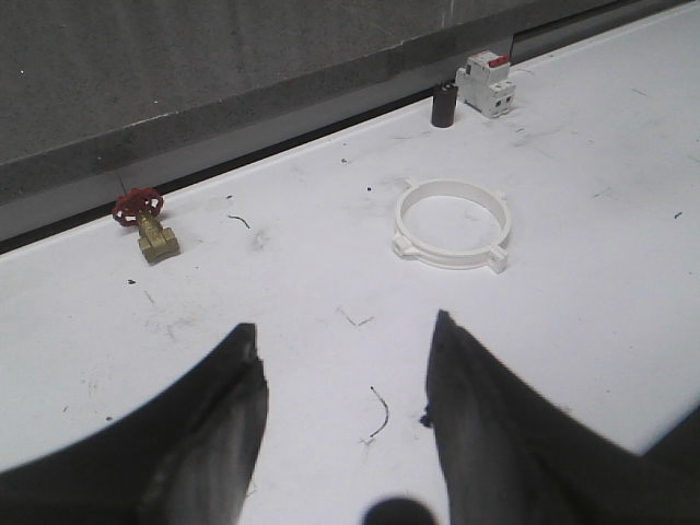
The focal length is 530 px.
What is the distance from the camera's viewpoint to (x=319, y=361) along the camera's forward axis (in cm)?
44.8

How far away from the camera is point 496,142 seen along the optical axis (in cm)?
67.9

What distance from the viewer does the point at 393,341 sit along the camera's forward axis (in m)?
0.461

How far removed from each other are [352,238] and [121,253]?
23.3cm

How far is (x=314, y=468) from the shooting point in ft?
1.257

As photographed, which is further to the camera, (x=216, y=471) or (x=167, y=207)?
(x=167, y=207)

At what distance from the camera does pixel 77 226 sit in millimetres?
571

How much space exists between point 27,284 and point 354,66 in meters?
0.423

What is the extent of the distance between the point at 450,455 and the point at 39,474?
2.70 inches

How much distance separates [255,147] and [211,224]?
128 mm

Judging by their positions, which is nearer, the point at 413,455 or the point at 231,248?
the point at 413,455

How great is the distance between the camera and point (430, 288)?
505 mm

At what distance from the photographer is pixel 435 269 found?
20.57 inches

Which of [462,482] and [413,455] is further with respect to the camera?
[413,455]

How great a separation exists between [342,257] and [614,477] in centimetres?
47.2

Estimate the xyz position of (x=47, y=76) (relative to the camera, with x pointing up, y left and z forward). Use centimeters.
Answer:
(16.6, 31.1, 55.4)

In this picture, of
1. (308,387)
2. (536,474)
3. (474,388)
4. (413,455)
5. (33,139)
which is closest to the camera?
(536,474)

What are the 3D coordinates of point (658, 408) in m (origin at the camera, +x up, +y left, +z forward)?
(-0.130, -0.234, 0.411)

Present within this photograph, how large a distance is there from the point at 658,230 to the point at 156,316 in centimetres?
50.4

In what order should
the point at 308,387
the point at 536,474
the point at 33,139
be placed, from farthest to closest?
the point at 33,139 → the point at 308,387 → the point at 536,474

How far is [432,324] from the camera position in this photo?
474 mm

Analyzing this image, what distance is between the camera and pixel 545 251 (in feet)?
1.766

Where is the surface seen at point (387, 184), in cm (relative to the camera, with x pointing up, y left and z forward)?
(6.3, -4.3, 62.2)
